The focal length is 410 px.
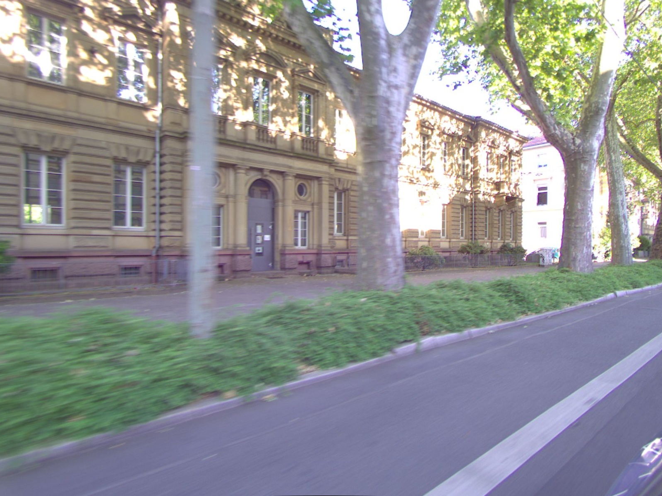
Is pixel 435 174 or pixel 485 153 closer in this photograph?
pixel 435 174

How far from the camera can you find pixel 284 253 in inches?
697

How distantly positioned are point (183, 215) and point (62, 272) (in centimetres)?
413

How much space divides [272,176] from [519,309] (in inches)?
459

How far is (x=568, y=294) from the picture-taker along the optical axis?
35.4ft

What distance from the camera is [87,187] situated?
43.5ft

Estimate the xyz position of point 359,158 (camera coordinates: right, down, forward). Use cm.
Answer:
(48, -145, 685)

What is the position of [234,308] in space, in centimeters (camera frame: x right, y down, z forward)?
(-215, 128, 912)

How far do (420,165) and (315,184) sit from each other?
9363 mm

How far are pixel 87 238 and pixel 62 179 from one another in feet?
6.52

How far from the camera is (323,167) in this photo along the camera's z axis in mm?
19006

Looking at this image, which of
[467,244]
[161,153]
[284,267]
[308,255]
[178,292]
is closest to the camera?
[178,292]

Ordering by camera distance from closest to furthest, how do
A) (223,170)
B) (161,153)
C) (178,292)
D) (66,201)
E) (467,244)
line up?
1. (178,292)
2. (66,201)
3. (161,153)
4. (223,170)
5. (467,244)

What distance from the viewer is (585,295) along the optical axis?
37.4 feet

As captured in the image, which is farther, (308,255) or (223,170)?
(308,255)

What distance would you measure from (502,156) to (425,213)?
11.1m

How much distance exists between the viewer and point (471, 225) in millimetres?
30061

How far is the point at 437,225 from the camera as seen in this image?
27.1 meters

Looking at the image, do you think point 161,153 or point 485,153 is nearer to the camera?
point 161,153

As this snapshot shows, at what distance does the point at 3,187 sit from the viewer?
38.7ft

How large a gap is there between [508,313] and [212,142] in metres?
6.58

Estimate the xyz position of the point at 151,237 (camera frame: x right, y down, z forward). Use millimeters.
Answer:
(-6467, -385, 14723)

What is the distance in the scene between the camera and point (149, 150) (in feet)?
47.8
